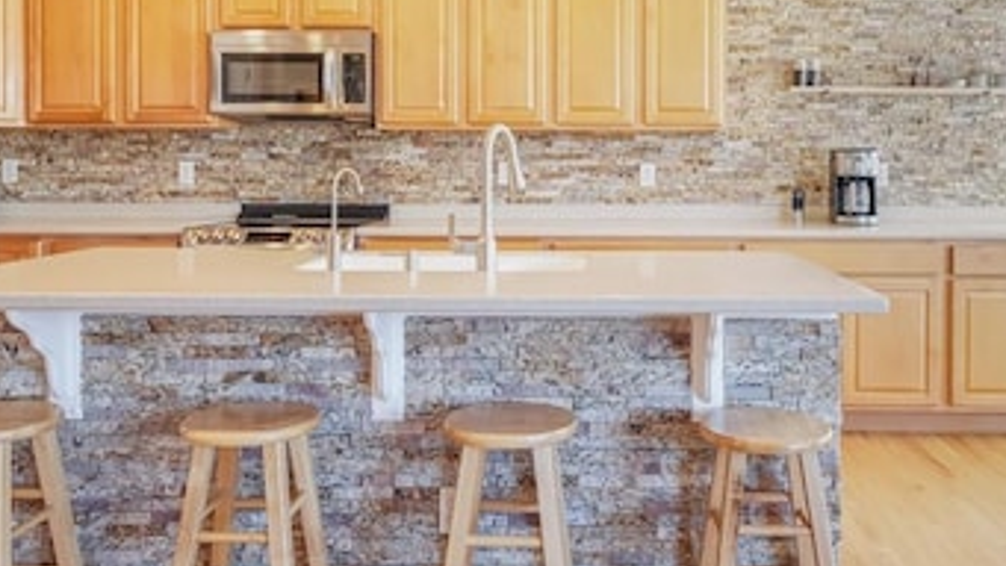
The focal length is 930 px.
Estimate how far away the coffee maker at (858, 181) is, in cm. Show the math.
Edges: (855, 146), (855, 224)
Physical size ≈ 35.6 cm
Size in pixels = 224 - 146 = 78 px
Depth = focal length × physical size / size in pixels = 930 × 35.6 / 78 = 424.5 cm
